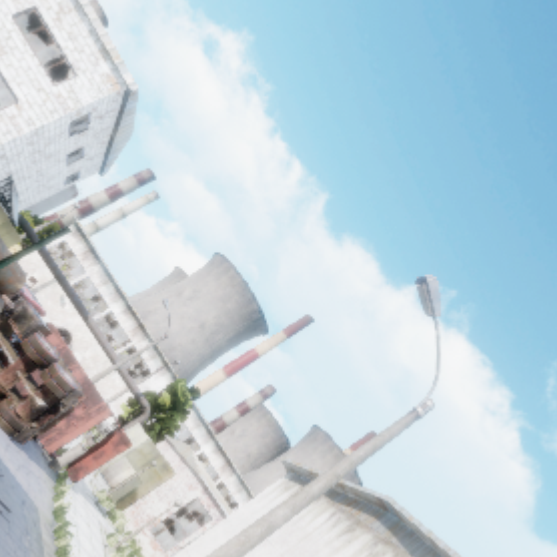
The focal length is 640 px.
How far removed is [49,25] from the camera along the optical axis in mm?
27996

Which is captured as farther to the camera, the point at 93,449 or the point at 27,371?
the point at 93,449

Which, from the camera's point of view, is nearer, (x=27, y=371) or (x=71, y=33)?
(x=27, y=371)

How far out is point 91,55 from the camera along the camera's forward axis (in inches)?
1120

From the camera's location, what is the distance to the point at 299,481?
85.2 ft

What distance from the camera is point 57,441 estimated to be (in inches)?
1108

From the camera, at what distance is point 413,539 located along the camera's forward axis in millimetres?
18125

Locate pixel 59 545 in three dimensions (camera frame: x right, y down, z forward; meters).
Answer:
(-6.33, 7.86, 18.38)

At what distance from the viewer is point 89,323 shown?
4838cm

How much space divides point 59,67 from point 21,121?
1207 cm

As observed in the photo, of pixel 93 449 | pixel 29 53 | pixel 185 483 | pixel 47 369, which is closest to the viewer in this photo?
pixel 47 369

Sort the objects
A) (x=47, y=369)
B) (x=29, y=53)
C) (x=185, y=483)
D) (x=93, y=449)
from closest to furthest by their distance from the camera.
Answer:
(x=47, y=369)
(x=29, y=53)
(x=93, y=449)
(x=185, y=483)

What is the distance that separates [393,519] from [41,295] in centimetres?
5371

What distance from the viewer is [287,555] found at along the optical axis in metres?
21.0

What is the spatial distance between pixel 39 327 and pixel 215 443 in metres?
48.5

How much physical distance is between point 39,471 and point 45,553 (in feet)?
24.0

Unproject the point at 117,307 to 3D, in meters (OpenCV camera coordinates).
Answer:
(-16.37, 3.47, 68.01)

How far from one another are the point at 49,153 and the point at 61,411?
1510 cm

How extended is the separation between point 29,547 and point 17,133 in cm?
1742

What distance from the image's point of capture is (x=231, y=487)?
7061 centimetres

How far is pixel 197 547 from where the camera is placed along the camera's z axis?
82.8 ft

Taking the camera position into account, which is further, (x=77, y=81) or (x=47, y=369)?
(x=77, y=81)

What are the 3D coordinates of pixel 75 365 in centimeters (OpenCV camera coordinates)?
(-915, 417, 2984)
